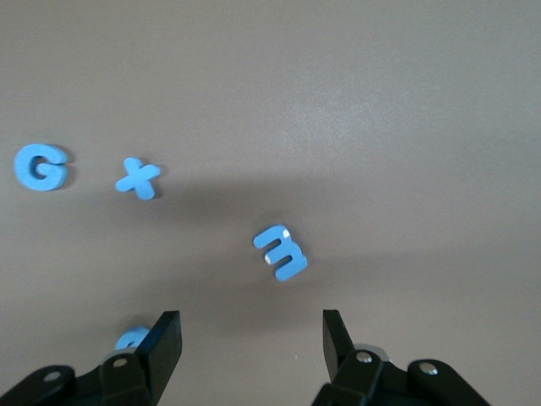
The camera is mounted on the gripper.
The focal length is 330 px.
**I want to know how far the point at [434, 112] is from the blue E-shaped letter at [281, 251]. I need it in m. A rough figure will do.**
~0.14 meters.

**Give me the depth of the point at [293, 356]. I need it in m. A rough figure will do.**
~0.24 meters.

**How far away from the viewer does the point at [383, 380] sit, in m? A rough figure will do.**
~0.10 meters.

